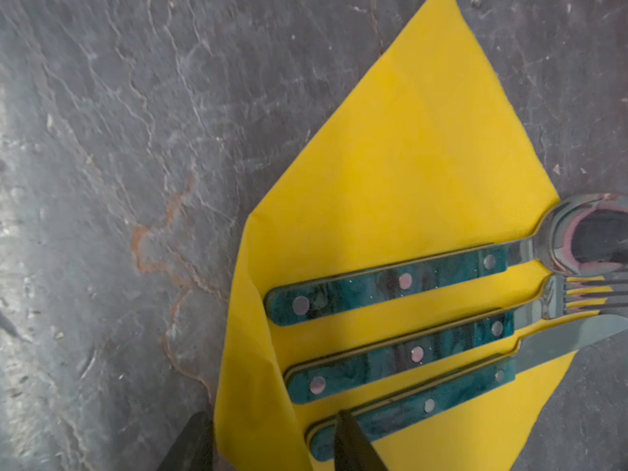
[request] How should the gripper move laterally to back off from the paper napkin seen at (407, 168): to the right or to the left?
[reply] left
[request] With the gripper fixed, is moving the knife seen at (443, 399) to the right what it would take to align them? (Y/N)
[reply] N.
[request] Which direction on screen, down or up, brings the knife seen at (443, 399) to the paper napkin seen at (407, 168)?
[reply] up
